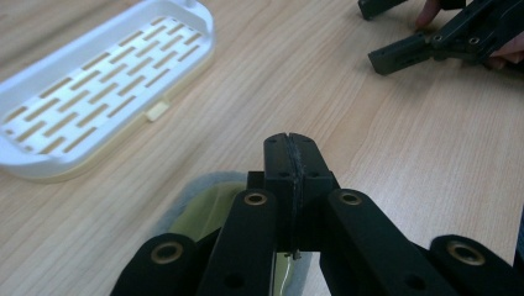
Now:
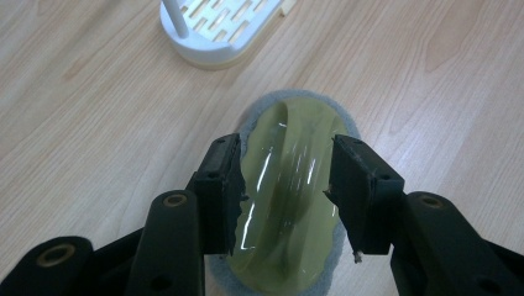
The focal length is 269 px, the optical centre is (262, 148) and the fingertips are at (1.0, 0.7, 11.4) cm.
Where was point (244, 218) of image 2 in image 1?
out of view
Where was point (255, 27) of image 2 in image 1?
[99, 136]
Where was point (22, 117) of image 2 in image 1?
out of view
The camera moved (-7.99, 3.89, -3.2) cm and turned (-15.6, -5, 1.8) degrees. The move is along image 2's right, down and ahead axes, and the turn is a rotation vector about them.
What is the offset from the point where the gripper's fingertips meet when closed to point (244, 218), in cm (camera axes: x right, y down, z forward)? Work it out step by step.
In image 1: out of view, so can't triangulate
Depth ≈ 14.5 cm
Right of the camera = (x − centre x) × depth ÷ focal length = (244 − 262) × 14.5 ÷ 269 = -1.0 cm
Down from the camera = (y − centre y) × depth ÷ focal length = (218 − 148) × 14.5 ÷ 269 = 3.8 cm
From the fingertips = (right, down, depth) − fingertips = (-1.0, 3.8, 14.5) − (1.0, 0.7, 11.4) = (-2.0, 3.1, 3.1) cm
Would closing now pinch that exact spot? no
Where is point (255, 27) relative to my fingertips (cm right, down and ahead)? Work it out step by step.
In image 1: (99, 136)
Lens distortion: small
Corrected for the turn = (99, 136) rotated by (15.6, 5, -1.8) degrees = (122, 67)
Shift in x = 122 − 255 = -133 px
Pixels from centre = 122 − 262 = -140 px
Depth = (focal length × move right − pixels from centre × move ahead) ÷ shift = (269 × (-7.99) − (-140) × (-3.2)) ÷ (-133) = (-2149.31 − 448) ÷ (-133) = -2597.31 ÷ (-133) = 19.5 cm
Right of the camera = (x − centre x) × depth ÷ focal length = (255 − 262) × 19.5 ÷ 269 = -0.5 cm
Down from the camera = (y − centre y) × depth ÷ focal length = (27 − 148) × 19.5 ÷ 269 = -8.8 cm
From the fingertips = (right, down, depth) − fingertips = (-0.5, -8.8, 19.5) − (1.0, 0.7, 11.4) = (-1.5, -9.5, 8.1) cm
Would closing now pinch that exact spot? no
